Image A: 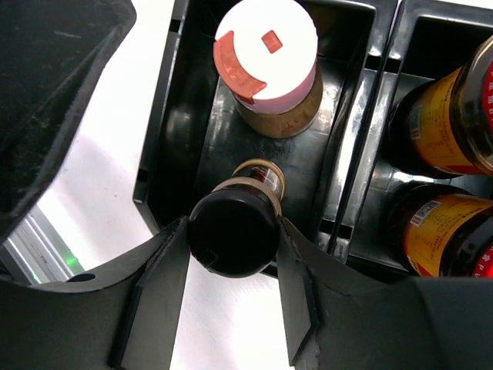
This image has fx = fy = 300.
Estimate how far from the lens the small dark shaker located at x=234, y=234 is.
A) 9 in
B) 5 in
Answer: B
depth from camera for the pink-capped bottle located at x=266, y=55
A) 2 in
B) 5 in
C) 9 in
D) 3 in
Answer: B
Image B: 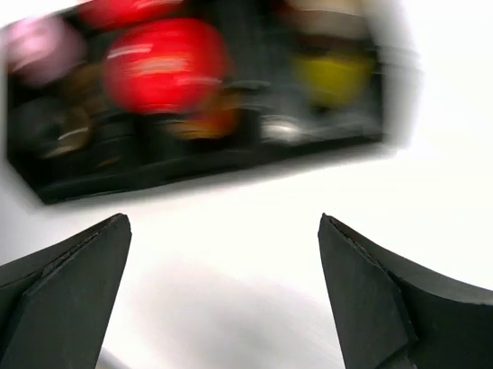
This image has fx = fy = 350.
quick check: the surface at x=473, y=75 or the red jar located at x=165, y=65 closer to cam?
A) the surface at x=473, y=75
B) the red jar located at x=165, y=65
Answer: B
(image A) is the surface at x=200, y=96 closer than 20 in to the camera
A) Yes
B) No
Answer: A
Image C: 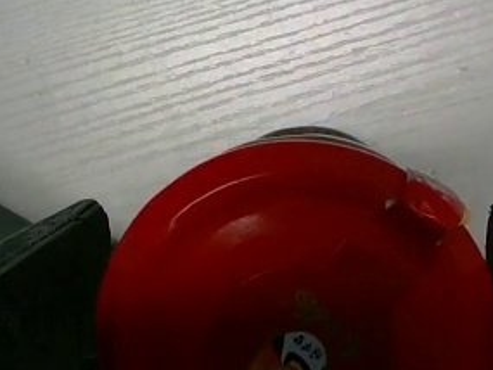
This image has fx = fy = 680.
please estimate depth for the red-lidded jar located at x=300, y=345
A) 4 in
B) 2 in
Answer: A
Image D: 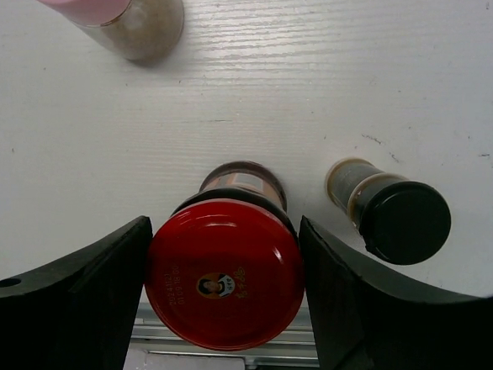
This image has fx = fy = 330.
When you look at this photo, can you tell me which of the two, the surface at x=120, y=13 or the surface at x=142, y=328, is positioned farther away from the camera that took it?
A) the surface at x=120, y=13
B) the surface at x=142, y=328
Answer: B
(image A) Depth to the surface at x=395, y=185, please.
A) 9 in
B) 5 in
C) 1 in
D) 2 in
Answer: A
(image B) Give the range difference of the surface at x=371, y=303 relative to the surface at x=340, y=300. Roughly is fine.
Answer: -1 in.
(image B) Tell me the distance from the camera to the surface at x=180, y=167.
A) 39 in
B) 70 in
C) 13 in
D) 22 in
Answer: C
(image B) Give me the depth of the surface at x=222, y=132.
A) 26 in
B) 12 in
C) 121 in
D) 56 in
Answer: B
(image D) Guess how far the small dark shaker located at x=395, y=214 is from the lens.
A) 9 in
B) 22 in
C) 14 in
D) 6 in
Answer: D
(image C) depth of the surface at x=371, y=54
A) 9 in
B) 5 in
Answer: A
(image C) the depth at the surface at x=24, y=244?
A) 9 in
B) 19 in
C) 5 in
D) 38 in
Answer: C
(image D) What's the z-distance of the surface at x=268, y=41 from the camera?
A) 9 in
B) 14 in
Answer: A
